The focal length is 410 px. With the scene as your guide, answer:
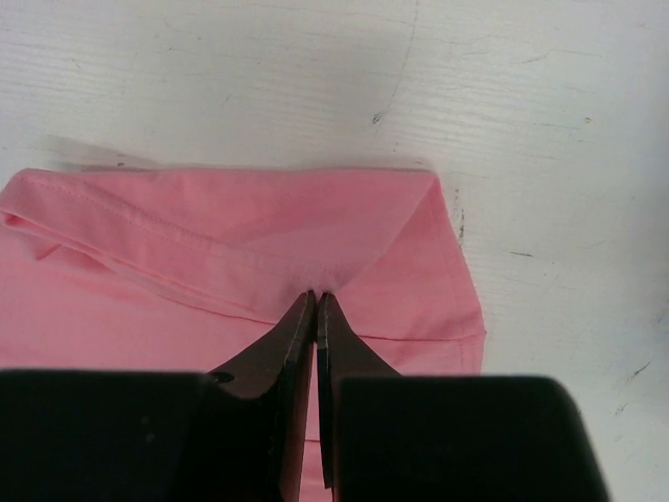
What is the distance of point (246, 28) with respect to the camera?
17.0cm

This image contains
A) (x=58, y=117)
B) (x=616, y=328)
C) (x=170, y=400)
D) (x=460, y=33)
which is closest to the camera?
(x=170, y=400)

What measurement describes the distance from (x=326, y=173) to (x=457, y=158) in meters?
0.060

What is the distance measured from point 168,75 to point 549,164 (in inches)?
6.85

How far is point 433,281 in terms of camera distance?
20.3cm

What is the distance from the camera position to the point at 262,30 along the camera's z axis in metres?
0.170

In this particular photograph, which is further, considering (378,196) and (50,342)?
(50,342)

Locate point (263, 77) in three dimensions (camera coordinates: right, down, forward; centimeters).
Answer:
(-3.1, -7.8, 17.7)

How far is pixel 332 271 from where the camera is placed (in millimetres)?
195

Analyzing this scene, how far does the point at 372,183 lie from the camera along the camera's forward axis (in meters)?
0.188

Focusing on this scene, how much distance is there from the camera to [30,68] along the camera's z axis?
181 mm

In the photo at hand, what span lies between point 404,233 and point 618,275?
0.109 metres

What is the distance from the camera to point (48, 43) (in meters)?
0.177

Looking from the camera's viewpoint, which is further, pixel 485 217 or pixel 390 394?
pixel 485 217

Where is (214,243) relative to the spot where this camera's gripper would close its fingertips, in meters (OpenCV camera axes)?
(-0.052, -0.023, 0.049)

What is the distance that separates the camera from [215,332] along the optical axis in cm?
22.0

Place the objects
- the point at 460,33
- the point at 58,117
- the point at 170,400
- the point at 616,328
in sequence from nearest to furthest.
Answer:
1. the point at 170,400
2. the point at 460,33
3. the point at 58,117
4. the point at 616,328

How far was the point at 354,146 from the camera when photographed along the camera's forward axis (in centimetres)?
18.5

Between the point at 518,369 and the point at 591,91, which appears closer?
the point at 591,91

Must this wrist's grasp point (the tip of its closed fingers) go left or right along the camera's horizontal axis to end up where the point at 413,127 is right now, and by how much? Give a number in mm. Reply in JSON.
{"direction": "right", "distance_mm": 41}

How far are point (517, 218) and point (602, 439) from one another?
0.148 metres

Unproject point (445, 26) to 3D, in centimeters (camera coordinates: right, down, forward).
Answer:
(4.6, -9.5, 16.6)

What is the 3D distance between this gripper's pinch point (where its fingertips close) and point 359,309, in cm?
6.3

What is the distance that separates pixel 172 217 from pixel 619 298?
22.5 centimetres

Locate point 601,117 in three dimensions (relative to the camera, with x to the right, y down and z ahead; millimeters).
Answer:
(116, -60, 175)

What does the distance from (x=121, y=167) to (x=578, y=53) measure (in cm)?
20.8

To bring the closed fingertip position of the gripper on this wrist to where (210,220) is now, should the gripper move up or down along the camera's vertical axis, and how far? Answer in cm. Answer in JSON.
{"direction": "up", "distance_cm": 3.4}
